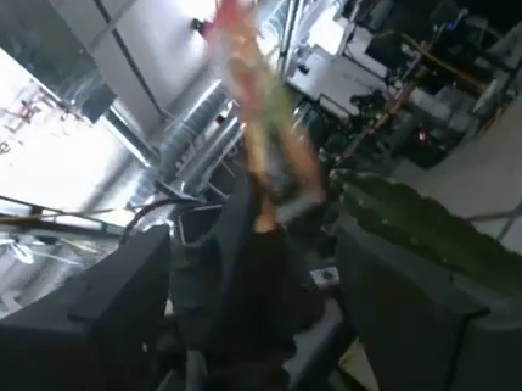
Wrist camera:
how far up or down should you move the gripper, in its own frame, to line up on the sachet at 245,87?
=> Up by 4 cm.
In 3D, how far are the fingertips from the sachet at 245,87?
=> 5 cm.
